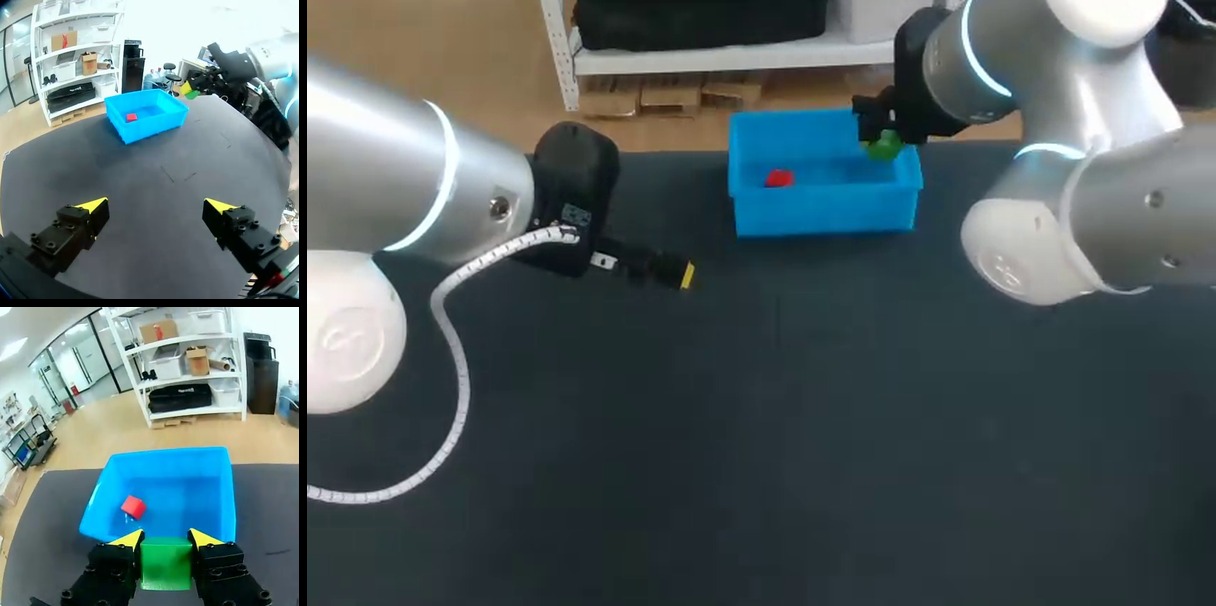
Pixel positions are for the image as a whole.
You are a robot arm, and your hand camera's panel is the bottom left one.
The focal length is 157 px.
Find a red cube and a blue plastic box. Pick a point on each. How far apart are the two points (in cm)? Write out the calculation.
Red cube: pixel (133, 506), depth ~ 26.1 cm
Blue plastic box: pixel (158, 455), depth ~ 27.7 cm
Gap across the image ~ 10.0 cm
Depth gap = 27.7 - 26.1 = 1.6 cm
Distance = sqrt(gap across the image**2 + depth gap**2) = sqrt(10.0**2 + 1.6**2) = 10.1 cm
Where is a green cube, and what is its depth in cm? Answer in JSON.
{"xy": [165, 563], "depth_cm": 8.7}
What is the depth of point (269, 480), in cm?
26.4
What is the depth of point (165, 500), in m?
0.290
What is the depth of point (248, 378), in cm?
135.0
